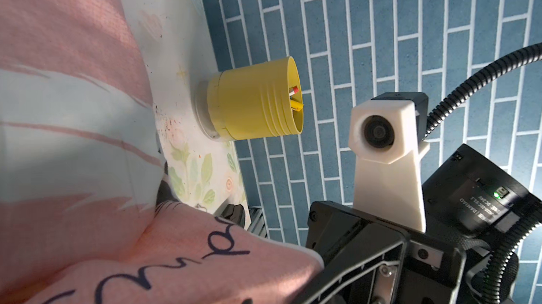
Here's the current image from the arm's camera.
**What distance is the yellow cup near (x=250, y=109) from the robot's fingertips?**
0.304 metres

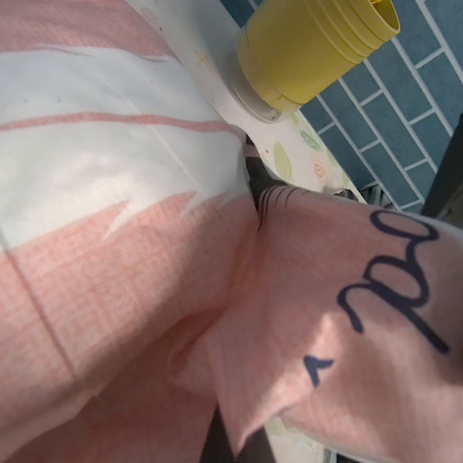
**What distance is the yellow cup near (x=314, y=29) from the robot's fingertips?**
0.301 metres

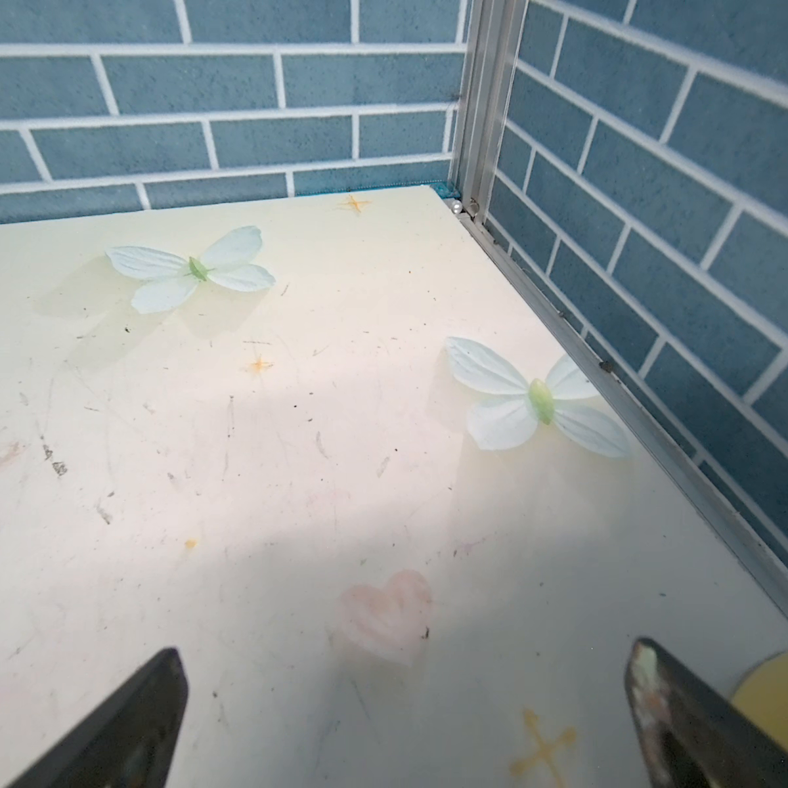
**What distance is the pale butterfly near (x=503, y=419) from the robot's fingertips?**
0.169 metres

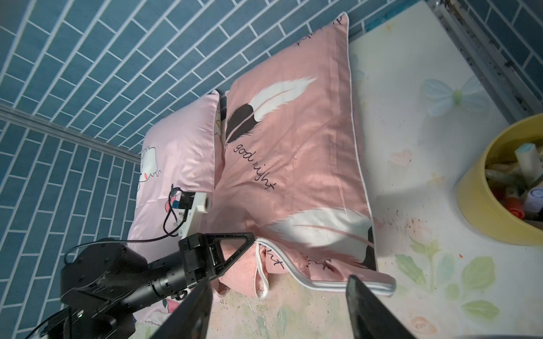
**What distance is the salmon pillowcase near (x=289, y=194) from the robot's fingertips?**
0.268 metres

